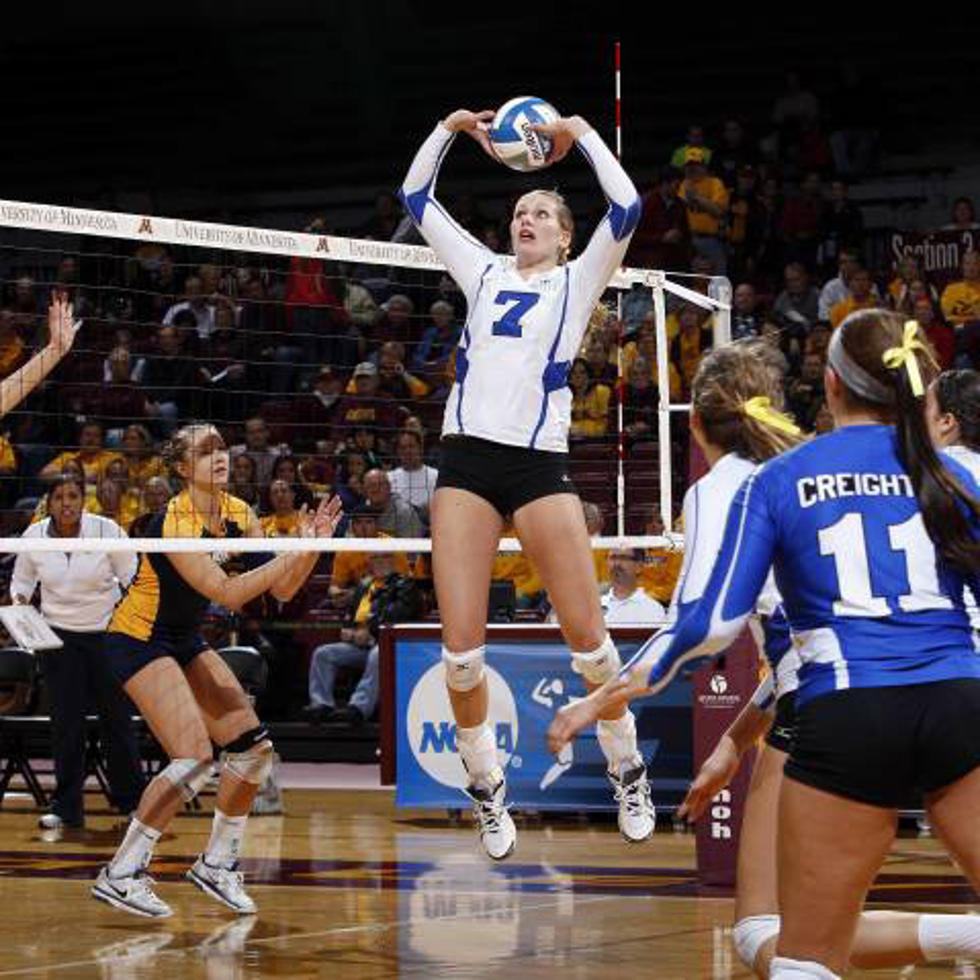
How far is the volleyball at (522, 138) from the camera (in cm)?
785.5
